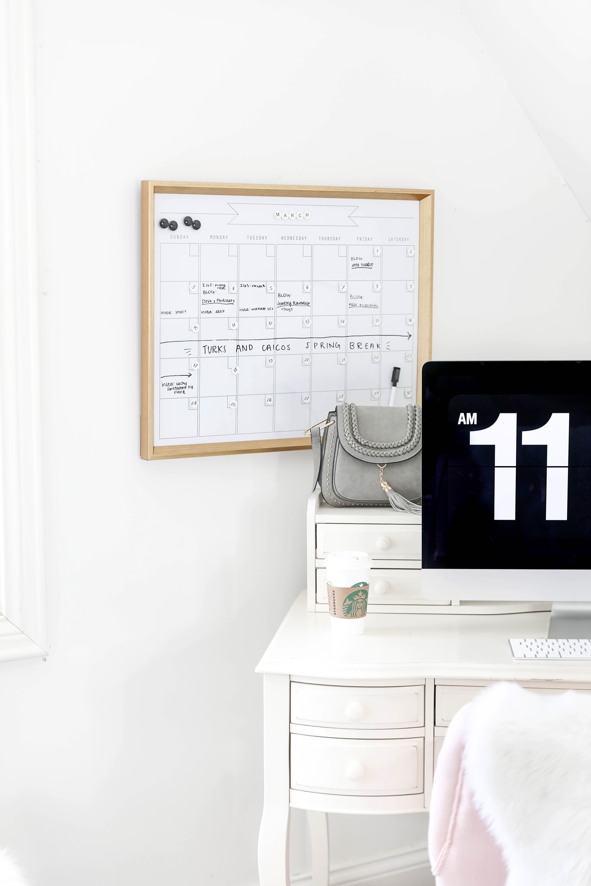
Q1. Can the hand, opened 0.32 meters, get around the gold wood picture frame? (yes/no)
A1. No.

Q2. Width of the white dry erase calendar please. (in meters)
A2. 0.67

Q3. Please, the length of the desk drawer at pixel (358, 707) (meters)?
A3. 0.22

